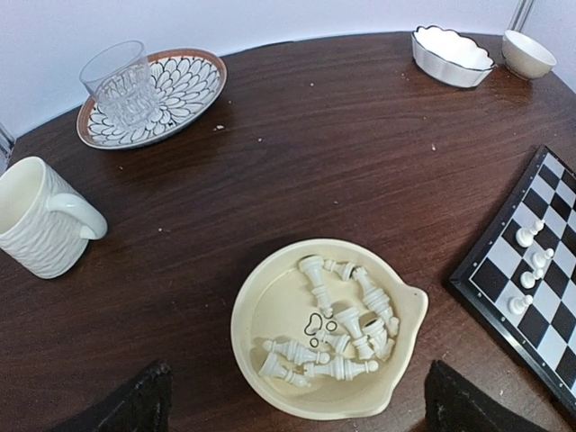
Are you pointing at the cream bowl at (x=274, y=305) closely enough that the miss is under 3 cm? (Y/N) N.
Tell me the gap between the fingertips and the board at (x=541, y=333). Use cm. About 24.7 cm.
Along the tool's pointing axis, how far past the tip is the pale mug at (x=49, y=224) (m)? About 0.123 m.
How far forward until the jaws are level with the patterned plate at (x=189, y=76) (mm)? About 361 mm.
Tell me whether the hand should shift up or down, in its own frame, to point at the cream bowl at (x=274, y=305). Down.
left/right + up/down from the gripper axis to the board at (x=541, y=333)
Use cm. 21.8 cm to the right, 8.4 cm down.
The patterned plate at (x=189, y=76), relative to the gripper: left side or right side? Left.
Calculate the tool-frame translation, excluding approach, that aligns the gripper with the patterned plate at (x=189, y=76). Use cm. 15.5 cm to the left, 12.2 cm up.
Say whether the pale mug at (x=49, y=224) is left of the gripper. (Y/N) Y.
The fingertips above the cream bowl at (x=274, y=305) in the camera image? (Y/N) N.
